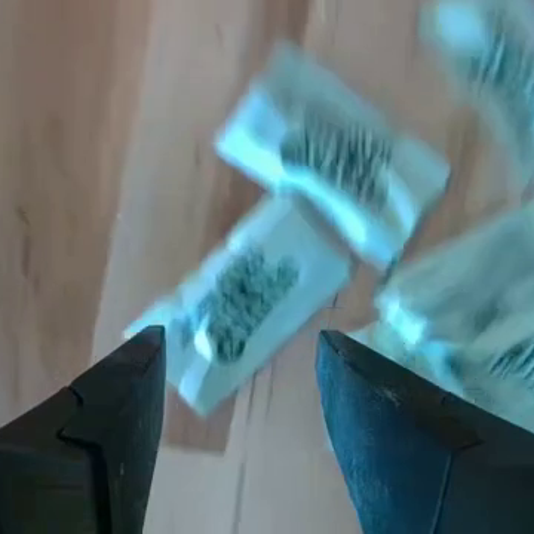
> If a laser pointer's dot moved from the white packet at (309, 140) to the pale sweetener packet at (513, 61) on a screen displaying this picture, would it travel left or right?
right
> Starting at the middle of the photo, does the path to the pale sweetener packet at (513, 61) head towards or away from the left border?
away from
